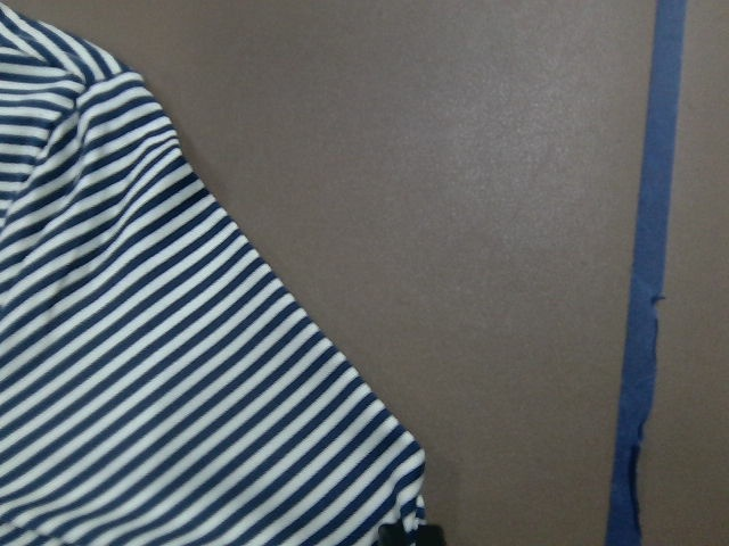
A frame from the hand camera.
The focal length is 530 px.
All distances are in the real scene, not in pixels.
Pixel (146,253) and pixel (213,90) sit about 0.062 metres from each other.
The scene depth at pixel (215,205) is 0.176 metres.
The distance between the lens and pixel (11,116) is 0.177 metres.
